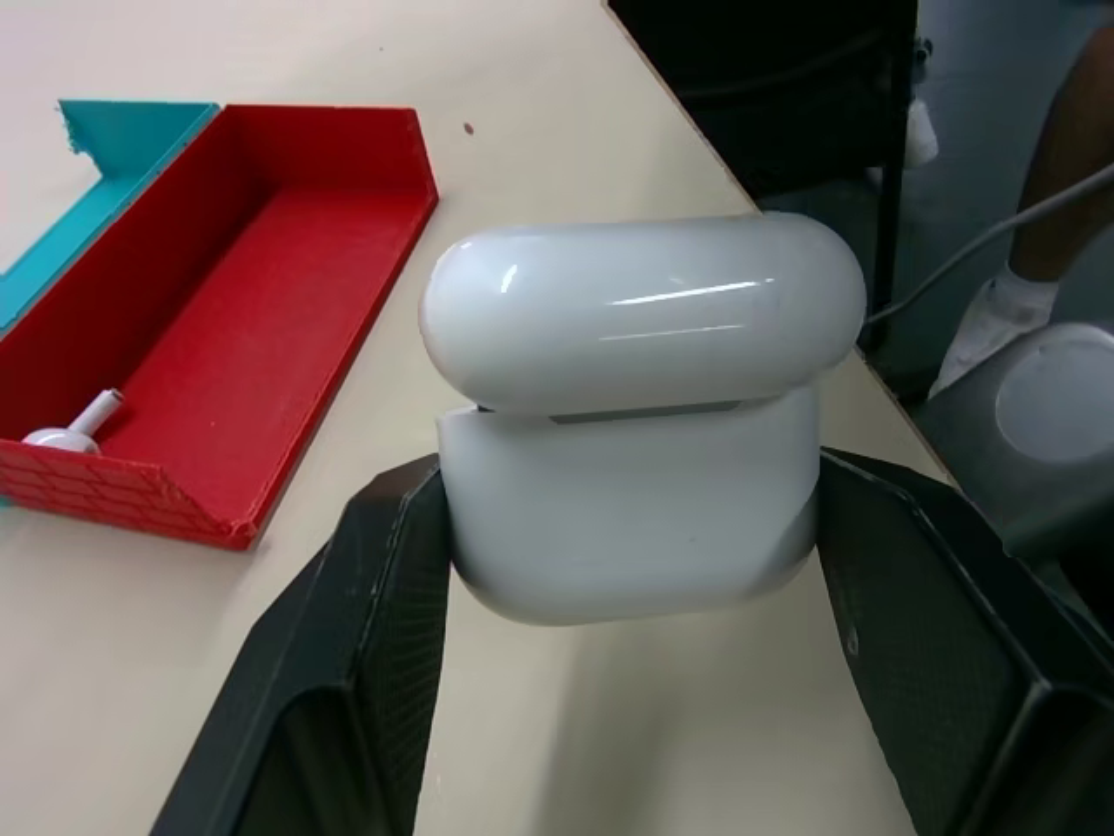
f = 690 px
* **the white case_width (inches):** 1.9
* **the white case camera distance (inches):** 3.4
